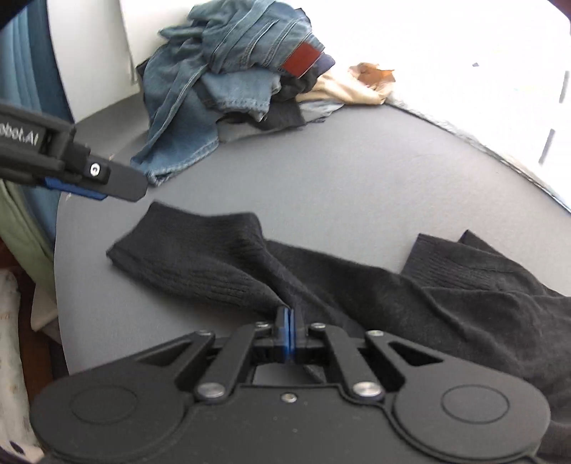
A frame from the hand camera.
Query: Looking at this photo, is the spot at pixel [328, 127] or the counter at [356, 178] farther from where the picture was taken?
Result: the spot at pixel [328, 127]
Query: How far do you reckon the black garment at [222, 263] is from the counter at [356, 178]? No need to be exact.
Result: 9 inches
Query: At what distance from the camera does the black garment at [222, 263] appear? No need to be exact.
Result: 8 inches
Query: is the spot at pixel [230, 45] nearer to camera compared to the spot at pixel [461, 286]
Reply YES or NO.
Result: NO
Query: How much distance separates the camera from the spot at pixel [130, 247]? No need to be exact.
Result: 11 inches
